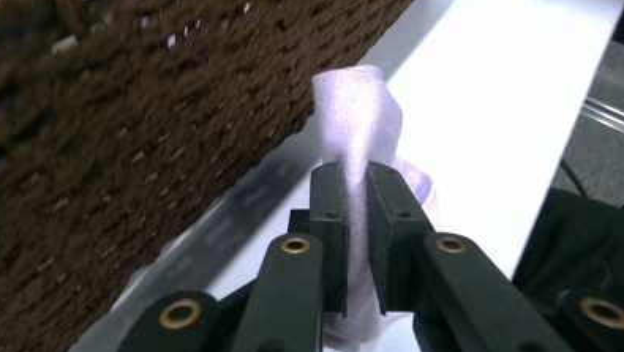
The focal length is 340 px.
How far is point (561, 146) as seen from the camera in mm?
195

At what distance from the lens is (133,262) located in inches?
5.56

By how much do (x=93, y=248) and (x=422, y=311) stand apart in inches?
4.29

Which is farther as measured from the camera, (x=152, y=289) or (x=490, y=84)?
(x=490, y=84)

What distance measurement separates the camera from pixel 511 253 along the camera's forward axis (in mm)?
162

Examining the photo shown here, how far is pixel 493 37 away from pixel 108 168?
259 mm

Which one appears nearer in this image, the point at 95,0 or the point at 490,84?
the point at 95,0

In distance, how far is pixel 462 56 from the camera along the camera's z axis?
0.765 feet

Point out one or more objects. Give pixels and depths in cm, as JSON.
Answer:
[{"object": "basket wall", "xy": [139, 125], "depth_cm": 10.7}]

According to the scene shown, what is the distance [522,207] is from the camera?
0.570 ft

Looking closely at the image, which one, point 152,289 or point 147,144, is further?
point 152,289

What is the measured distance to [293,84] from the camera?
171mm

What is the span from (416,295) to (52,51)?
9.8 cm

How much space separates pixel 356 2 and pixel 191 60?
11.3 cm

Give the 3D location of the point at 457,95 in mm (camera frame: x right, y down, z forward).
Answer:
(92, -51, 214)

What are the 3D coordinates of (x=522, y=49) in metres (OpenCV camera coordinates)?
(0.149, -0.090, 0.238)

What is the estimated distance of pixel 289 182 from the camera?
18.2cm

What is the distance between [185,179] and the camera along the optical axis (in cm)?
13.9
